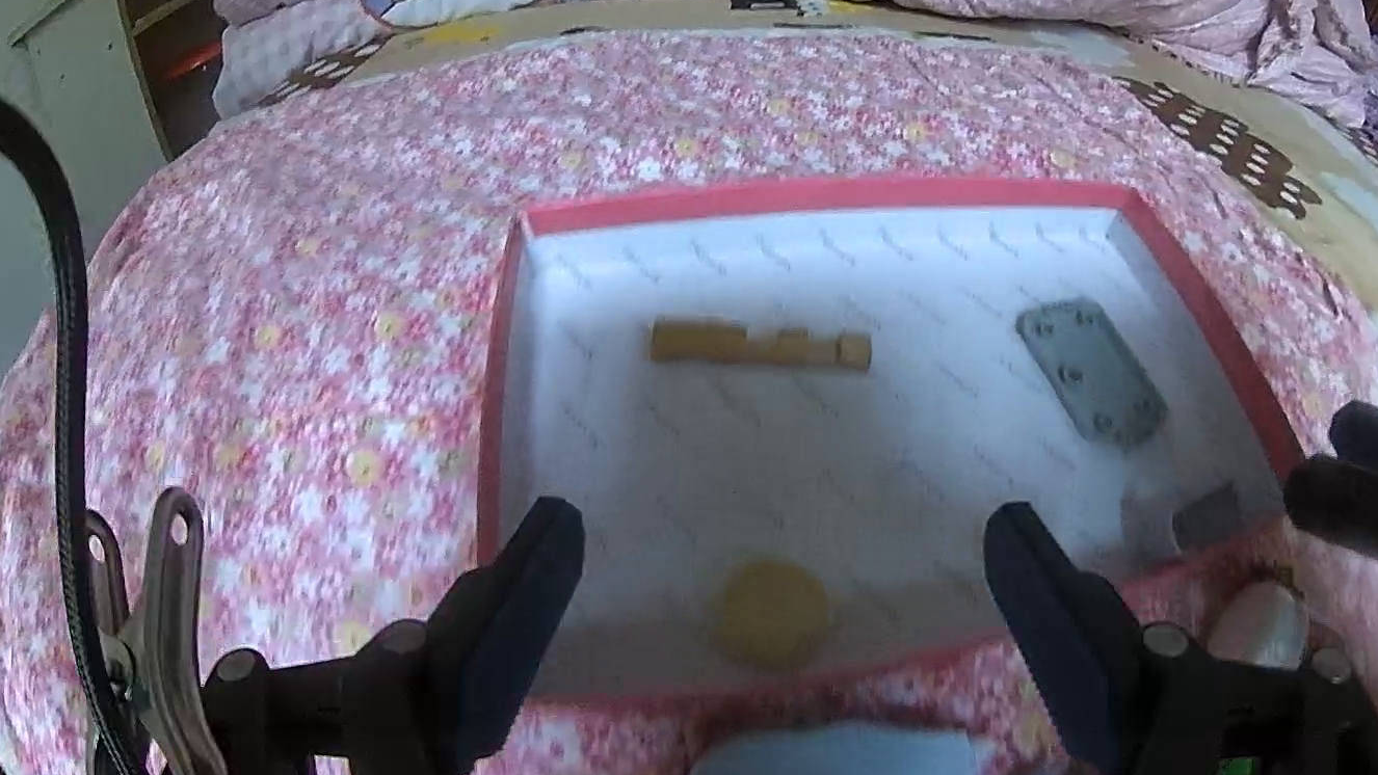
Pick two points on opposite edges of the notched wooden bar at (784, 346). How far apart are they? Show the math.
Physical size: about 7.8 cm
Edge pixels: (647, 340), (871, 350)
Size in pixels = sqrt((871 - 647)^2 + (350 - 340)^2) = 224 px
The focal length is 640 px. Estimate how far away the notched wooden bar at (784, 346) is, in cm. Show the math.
Distance from the camera = focal length * physical size / size in pixels = 640 * 7.8 / 224 = 22.3 cm
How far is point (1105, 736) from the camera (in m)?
0.062
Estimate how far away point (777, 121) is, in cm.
38.0
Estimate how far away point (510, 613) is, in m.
0.079
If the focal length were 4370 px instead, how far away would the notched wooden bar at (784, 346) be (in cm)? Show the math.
Distance from the camera = focal length * physical size / size in pixels = 4370 * 7.8 / 224 = 152.2 cm
